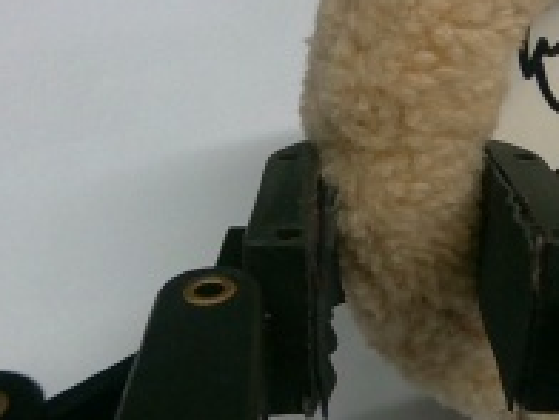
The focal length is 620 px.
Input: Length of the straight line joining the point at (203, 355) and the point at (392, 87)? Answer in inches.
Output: about 1.8 inches
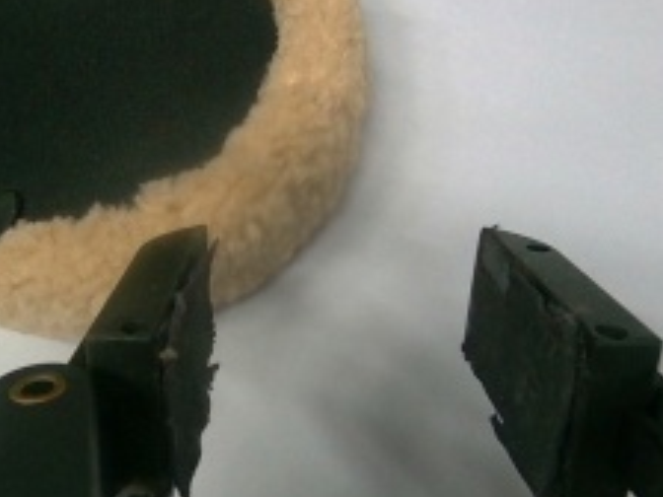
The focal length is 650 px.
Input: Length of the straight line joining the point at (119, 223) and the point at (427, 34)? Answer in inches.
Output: about 4.0 inches
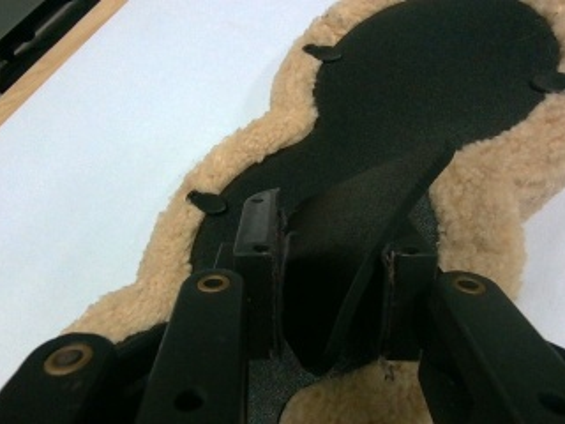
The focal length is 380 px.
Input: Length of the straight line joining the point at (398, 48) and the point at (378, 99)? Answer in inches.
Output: about 1.2 inches
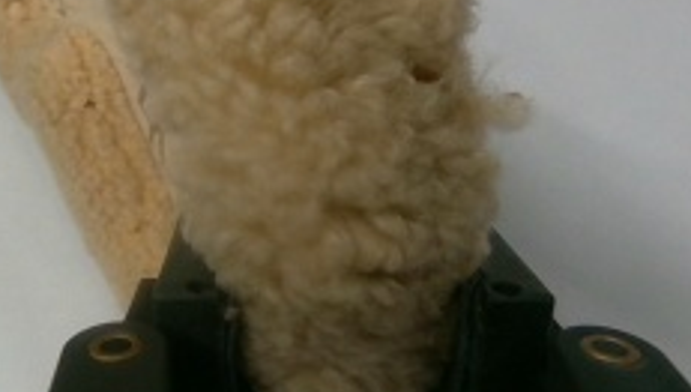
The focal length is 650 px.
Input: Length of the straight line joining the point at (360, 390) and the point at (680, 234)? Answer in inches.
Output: about 4.1 inches
